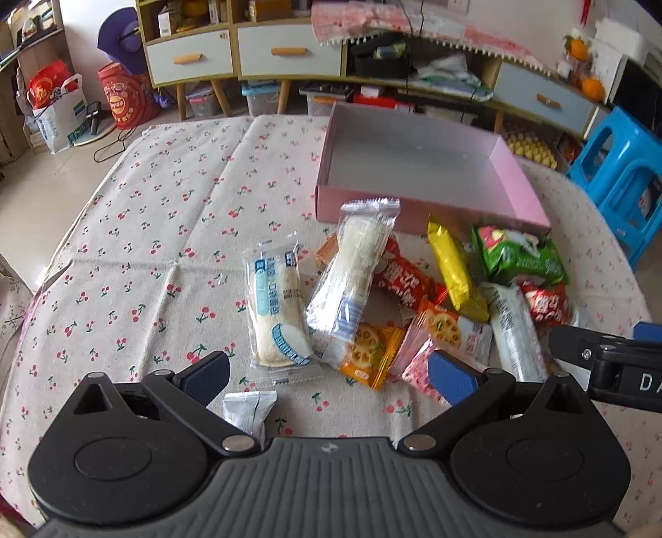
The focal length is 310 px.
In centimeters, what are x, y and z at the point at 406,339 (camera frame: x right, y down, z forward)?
(5.4, 4.0, 20.5)

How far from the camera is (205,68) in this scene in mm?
885

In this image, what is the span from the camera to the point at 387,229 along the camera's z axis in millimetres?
231

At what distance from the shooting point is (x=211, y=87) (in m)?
1.00

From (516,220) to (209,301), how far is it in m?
0.30

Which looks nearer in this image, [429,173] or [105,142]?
[429,173]

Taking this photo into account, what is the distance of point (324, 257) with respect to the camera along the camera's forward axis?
0.833ft

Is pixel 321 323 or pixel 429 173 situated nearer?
pixel 321 323

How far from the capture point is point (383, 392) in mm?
210

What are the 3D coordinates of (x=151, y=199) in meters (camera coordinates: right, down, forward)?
(-0.216, -0.100, 0.323)

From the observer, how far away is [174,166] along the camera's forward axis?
0.36 m

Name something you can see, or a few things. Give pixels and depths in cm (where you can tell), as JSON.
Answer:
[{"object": "tabletop", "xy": [137, 231], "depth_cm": 29.3}, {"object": "red packet", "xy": [404, 281], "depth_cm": 23.5}, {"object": "little white sachet", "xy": [248, 410], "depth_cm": 19.0}, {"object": "long clear-wrapped wafer roll", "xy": [352, 277]}]

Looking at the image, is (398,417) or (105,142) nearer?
(398,417)

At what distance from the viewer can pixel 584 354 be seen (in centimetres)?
10.7

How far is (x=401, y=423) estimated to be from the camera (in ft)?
0.65

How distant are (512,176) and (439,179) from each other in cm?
10.9

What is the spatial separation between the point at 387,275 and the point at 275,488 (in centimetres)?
20.7

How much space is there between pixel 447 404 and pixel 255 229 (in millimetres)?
233
